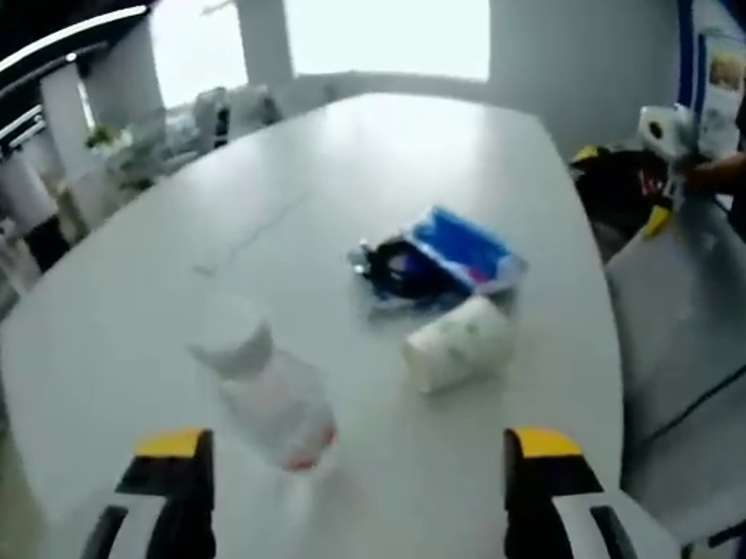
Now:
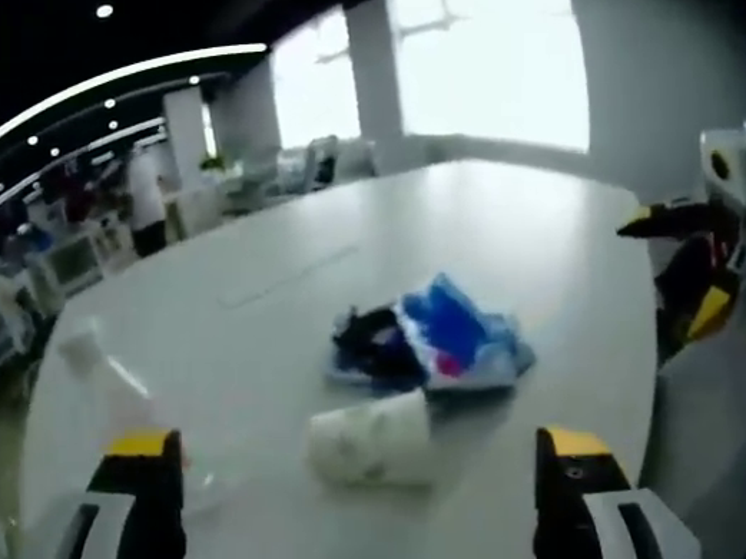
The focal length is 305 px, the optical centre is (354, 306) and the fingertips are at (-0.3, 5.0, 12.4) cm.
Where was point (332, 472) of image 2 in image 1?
[441, 379]
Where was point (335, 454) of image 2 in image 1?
[446, 361]
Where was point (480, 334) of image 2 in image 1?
[491, 248]
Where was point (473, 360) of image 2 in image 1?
[496, 269]
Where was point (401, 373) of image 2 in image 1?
[433, 291]
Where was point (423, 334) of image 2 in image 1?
[445, 255]
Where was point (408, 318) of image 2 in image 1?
[425, 245]
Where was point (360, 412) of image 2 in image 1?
[448, 324]
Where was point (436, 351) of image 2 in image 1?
[464, 267]
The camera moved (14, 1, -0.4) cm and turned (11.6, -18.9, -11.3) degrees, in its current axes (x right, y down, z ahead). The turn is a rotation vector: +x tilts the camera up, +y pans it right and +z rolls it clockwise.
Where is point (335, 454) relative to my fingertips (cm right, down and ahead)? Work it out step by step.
Same point in image 1: (446, 361)
Lens distortion: small
With the camera's turn undone = (446, 361) rotated by (-11.6, 18.9, 11.3) degrees = (561, 478)
Disparity in x = 561 - 335 = 226 px
Pixels from centre = 561 - 354 = 207 px
Depth = (focal length * move right - pixels from centre * move ahead) / disparity = (305 * 14 - 207 * (-0.4)) / 226 = (4270 - (-82.8)) / 226 = 4352.8 / 226 = 19.3 cm
Right of the camera ≈ -1.3 cm
Down from the camera ≈ 10.3 cm
From the fingertips = (right, down, depth) - fingertips = (-1.3, 10.3, 19.3) - (-0.3, 5.0, 12.4) = (-1.0, 5.3, 6.9) cm
Would closing now pinch that exact spot? no
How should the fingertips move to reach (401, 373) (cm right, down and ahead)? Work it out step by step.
Same point in image 1: (433, 291)
Lens distortion: small
With the camera's turn undone = (433, 291) rotated by (-11.6, 18.9, 11.3) degrees = (553, 386)
Disparity in x = 553 - 401 = 152 px
Pixels from centre = 553 - 354 = 199 px
Depth = (focal length * move right - pixels from centre * move ahead) / disparity = (305 * 14 - 199 * (-0.4)) / 152 = (4270 - (-79.6)) / 152 = 4349.6 / 152 = 28.6 cm
Right of the camera = (x - centre x) * depth / focal length = (401 - 354) * 28.6 / 305 = 4.4 cm
Down from the camera = (y - centre y) * depth / focal length = (373 - 306) * 28.6 / 305 = 6.3 cm
From the fingertips = (right, down, depth) - fingertips = (4.4, 6.3, 28.6) - (-0.3, 5.0, 12.4) = (4.7, 1.3, 16.2) cm
Would closing now pinch that exact spot? no
